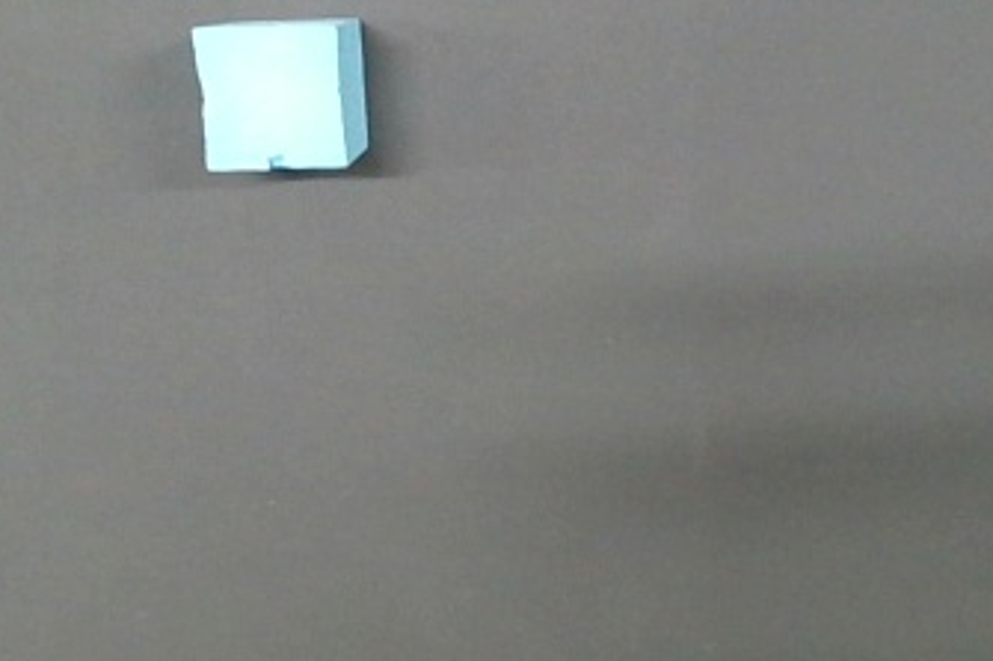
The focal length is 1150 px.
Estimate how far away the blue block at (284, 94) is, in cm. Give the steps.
Real size ~ 6.7 cm
Edge pixels: (201, 98), (361, 92)
Size in pixels = sqrt((361 - 201)**2 + (98 - 92)**2) = 160 px
Distance = focal length * real size / size in pixels = 1150 * 6.7 / 160 = 48.2 cm
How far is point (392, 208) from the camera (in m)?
0.555
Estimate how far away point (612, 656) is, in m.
0.626
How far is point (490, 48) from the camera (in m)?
0.533
